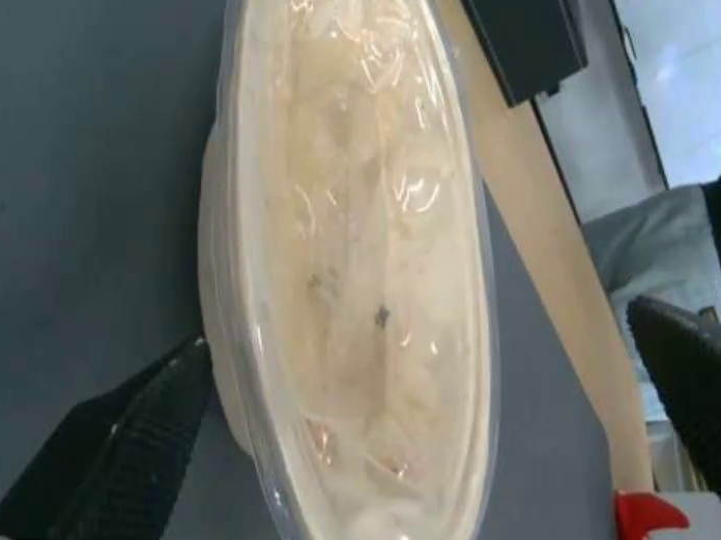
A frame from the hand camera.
> What's the camera depth reading for pixel (700, 255)? Report lengths in centimeters.
105.8 cm
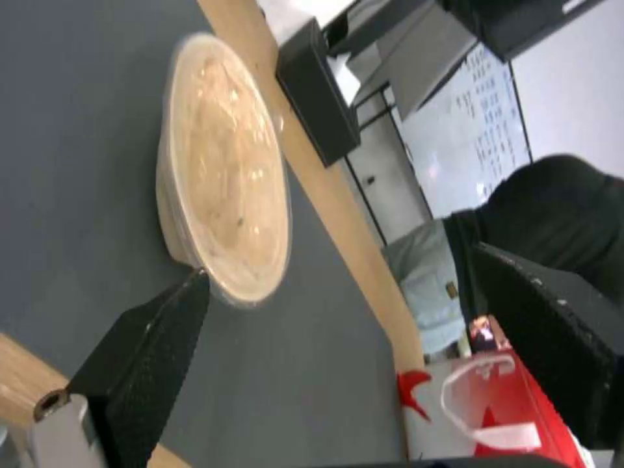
> What's the camera depth reading for pixel (361, 165)? Report lengths in centimeters.
324.6 cm
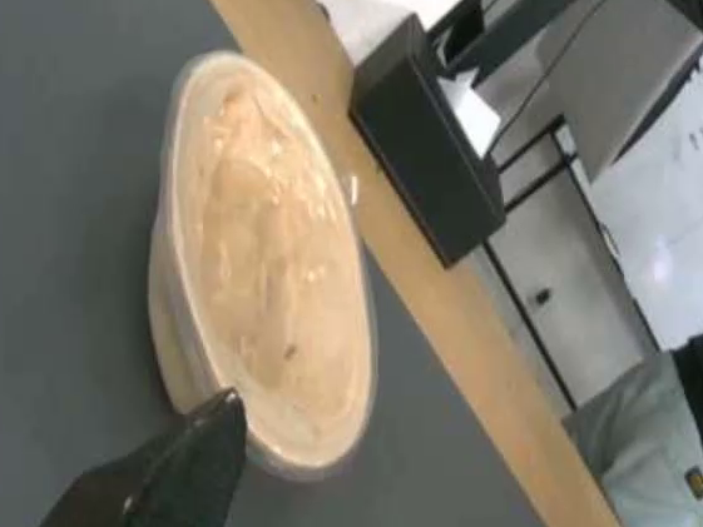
> What's the camera depth reading for pixel (271, 436)? Report lengths in centimeters.
27.3 cm
